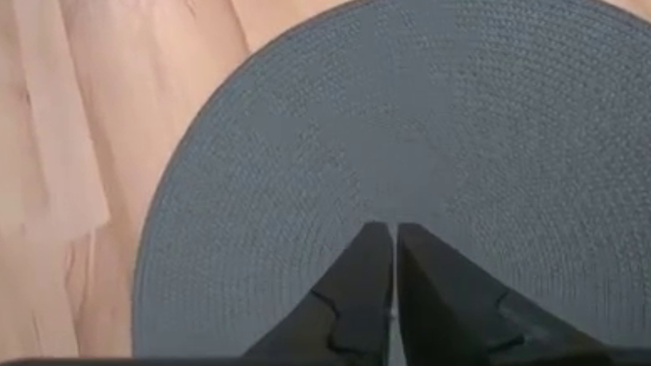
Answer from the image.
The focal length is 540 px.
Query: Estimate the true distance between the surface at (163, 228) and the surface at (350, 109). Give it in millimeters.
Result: Straight line: 145 millimeters.
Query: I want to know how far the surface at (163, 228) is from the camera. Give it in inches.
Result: The surface at (163, 228) sits about 14.2 inches away.
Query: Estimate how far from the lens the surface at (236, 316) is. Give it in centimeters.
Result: That's 32.6 centimeters.
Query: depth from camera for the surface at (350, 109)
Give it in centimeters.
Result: The depth is 33.8 centimeters.
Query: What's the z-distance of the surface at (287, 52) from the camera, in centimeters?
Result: The surface at (287, 52) sits about 36.5 centimeters away.
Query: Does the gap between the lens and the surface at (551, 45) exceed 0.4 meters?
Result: no
